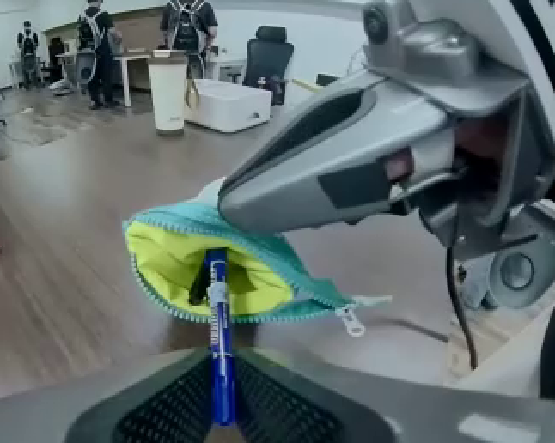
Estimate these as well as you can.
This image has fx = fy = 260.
**Question:** Estimate the distance between the camera and the pencil pouch @ [258, 279].
a) 156 mm b) 224 mm c) 109 mm d) 322 mm
**Answer:** a)

**Question:** Estimate the camera's range to the blue pen @ [219, 345].
a) 169 mm b) 111 mm
**Answer:** b)

**Question:** Check whether the distance from the camera to the spot at pixel [59, 136] exceeds 1000 mm.
a) Yes b) No
**Answer:** a)

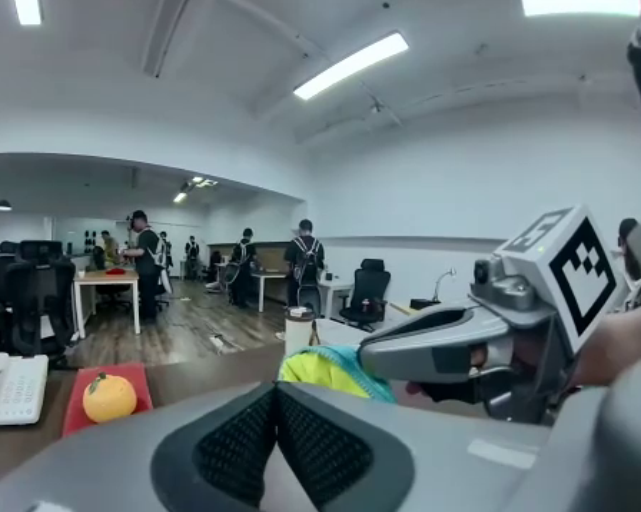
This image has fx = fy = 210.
**Question:** Estimate the distance between the camera and the pouch @ [326, 372].
a) 249 mm b) 68 mm c) 161 mm d) 104 mm
**Answer:** c)

**Question:** Estimate the camera's range to the spot at pixel [378, 308].
a) 2853 mm b) 1585 mm
**Answer:** a)

**Question:** Check whether the distance from the camera to the spot at pixel [175, 209] exceeds 8700 mm.
a) Yes b) No
**Answer:** b)

